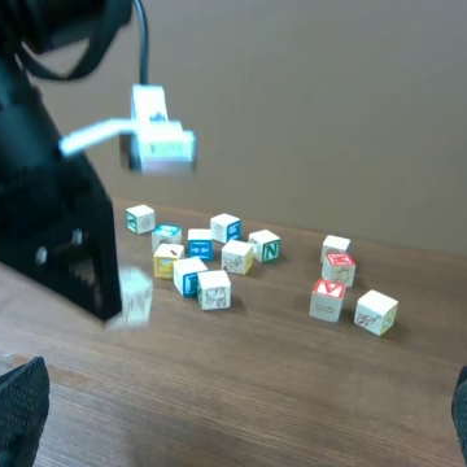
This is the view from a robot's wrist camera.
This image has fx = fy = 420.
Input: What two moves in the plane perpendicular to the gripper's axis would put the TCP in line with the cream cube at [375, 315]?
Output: 12.0 cm to the right, then 17.6 cm down.
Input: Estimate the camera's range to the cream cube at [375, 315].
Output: 41.5 cm.
